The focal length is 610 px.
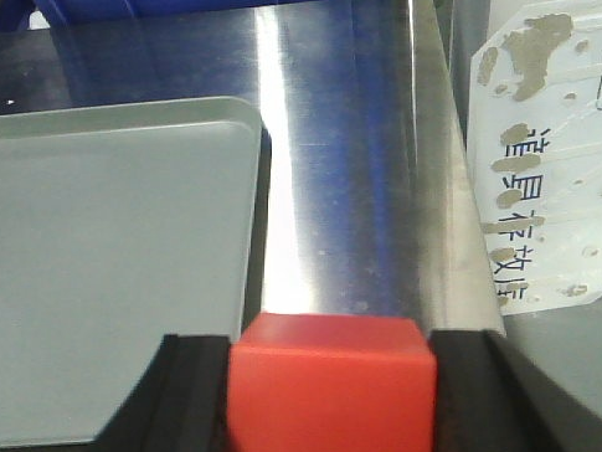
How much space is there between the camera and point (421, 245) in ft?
1.15

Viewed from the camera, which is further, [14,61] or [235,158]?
[14,61]

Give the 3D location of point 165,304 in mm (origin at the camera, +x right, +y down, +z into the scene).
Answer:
(-74, 43, 344)

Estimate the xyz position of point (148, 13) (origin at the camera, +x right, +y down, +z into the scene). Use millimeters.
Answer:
(-144, -201, 584)

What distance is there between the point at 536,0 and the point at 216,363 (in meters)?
0.78

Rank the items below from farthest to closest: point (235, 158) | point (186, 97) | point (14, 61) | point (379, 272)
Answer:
point (14, 61) → point (186, 97) → point (235, 158) → point (379, 272)

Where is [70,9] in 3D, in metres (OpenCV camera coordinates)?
(-0.215, -0.203, 0.583)

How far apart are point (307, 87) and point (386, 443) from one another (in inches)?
15.38

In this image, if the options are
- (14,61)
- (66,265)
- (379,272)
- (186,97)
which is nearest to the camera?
(379,272)

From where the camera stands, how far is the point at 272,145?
424 mm

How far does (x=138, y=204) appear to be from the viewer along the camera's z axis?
1.303ft

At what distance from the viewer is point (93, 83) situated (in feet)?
1.67

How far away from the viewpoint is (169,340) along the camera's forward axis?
107 mm

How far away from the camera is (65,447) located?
0.991 ft

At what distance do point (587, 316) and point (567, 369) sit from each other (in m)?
0.12

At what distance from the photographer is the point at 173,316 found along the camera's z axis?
1.112 ft

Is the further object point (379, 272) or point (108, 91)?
point (108, 91)

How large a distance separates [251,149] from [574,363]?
927 millimetres

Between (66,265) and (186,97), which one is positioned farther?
(186,97)

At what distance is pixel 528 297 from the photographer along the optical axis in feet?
3.81

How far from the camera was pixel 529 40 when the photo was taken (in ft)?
2.52

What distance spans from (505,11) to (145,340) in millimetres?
639

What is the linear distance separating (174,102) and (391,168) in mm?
163
